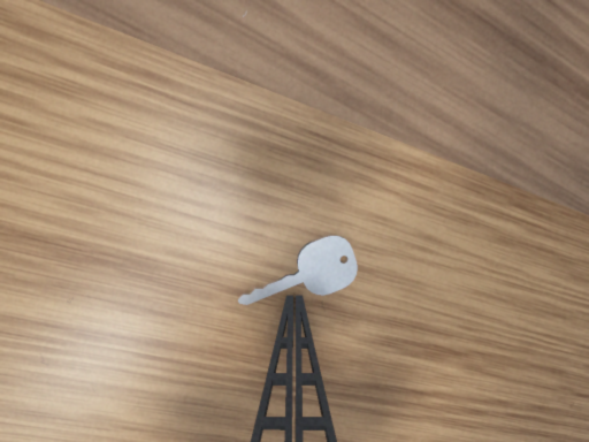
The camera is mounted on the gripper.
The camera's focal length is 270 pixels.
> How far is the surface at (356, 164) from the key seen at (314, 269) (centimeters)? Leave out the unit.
5.4
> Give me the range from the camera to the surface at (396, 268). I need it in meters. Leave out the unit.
0.138
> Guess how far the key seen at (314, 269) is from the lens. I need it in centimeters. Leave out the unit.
12.8
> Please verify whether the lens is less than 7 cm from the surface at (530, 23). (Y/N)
N
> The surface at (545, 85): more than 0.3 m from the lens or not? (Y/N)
N
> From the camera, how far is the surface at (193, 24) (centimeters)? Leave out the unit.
10.7
